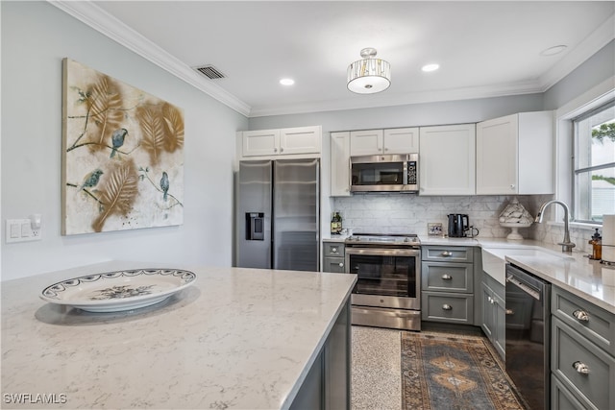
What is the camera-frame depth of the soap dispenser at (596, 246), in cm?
200.4
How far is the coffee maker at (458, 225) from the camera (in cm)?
344.7
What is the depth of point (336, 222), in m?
3.79
